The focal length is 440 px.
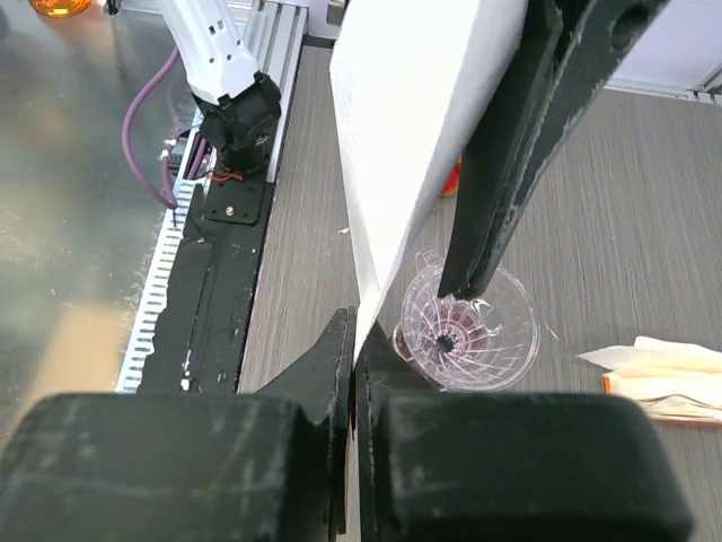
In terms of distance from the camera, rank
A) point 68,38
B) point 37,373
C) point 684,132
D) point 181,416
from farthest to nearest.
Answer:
point 684,132
point 68,38
point 37,373
point 181,416

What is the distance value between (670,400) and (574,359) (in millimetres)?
124

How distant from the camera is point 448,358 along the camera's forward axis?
387 mm

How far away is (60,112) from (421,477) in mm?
755

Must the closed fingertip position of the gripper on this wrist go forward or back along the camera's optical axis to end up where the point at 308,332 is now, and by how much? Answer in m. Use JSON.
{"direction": "forward", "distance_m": 0.375}

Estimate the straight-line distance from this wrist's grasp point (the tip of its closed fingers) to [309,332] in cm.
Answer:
38.4

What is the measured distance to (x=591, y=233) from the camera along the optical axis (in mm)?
614

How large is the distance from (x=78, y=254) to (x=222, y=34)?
0.319 meters

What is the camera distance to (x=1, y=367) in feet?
1.575

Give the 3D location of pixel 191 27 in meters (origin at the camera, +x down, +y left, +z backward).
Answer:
(-0.220, 0.155, -0.396)

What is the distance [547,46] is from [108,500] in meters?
0.111

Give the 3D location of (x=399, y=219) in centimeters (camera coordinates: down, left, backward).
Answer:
(-1.1, -0.8, -9.5)

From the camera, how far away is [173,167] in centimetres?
59.5

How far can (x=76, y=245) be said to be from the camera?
53.9 centimetres

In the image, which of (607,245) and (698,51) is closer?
(607,245)

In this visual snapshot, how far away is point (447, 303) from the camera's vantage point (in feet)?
1.246

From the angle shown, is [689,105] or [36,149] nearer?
[36,149]

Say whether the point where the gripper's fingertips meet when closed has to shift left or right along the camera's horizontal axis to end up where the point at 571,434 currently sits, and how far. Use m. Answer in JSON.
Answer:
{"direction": "right", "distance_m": 0.018}

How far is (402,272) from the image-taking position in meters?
0.564

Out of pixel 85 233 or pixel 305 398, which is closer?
pixel 305 398

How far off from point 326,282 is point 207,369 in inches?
6.76

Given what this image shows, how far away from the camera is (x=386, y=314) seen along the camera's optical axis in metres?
0.542

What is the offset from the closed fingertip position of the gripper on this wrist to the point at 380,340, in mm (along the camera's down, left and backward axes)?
(0, -7, 34)

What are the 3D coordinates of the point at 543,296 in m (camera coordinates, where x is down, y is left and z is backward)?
(0.034, -0.234, -0.571)

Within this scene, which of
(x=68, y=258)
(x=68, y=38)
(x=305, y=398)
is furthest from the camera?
(x=68, y=38)

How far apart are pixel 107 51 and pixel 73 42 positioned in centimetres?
5.3

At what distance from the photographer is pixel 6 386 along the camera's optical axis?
1.553ft
